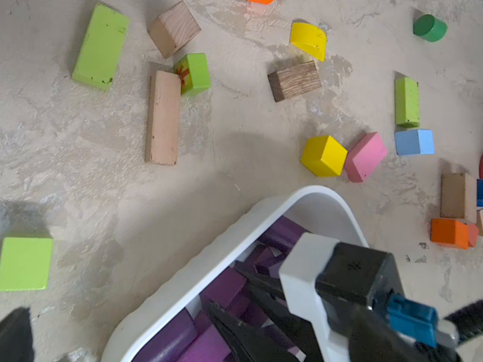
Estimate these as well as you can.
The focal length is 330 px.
the lime-green block at 27,253 ahead of fingertips along the approach axis = 0.090 metres.
the white storage bin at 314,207 ahead of fingertips along the approach axis = 0.177 metres.
L/R of the white storage bin w.r.t. gripper = Right.
the lime-green block at 27,253 left/right of gripper = Left.
